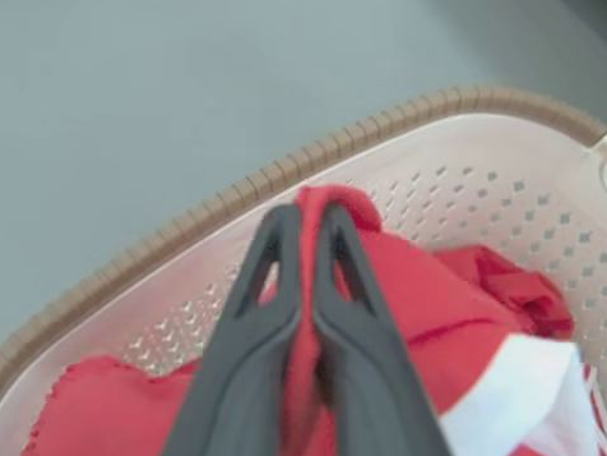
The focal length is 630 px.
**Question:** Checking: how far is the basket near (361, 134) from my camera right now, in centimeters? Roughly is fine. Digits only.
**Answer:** 23

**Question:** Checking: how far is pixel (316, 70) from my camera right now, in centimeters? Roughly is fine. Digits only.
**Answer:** 40

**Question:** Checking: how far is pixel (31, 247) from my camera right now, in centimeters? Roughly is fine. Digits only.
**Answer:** 33

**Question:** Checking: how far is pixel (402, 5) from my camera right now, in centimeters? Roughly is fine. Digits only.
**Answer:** 43

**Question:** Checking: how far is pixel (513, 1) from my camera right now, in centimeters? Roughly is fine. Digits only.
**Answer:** 45

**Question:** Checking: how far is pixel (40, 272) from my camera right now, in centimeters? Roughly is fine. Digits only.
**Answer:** 32

